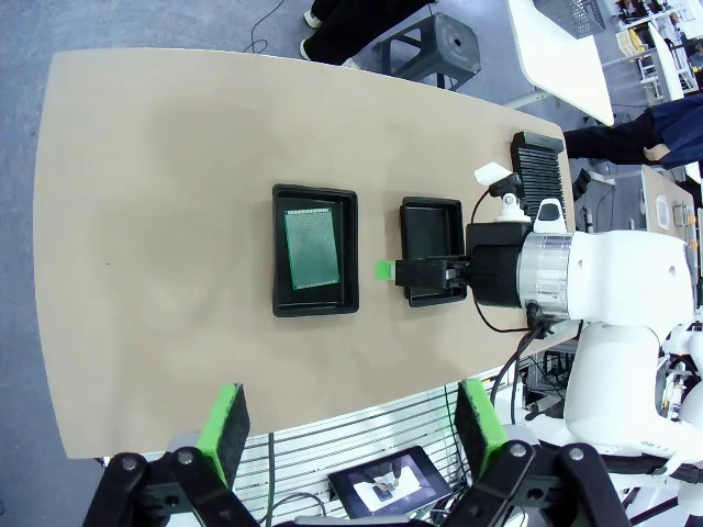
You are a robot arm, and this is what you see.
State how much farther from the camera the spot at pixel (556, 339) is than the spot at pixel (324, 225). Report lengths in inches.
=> 12.4
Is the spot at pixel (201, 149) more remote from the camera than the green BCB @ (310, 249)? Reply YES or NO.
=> NO
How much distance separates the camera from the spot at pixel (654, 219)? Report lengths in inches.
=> 56.7
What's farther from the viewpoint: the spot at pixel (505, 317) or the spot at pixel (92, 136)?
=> spot at pixel (505, 317)
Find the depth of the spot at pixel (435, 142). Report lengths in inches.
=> 28.9
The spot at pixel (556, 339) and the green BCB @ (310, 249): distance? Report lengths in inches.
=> 28.2
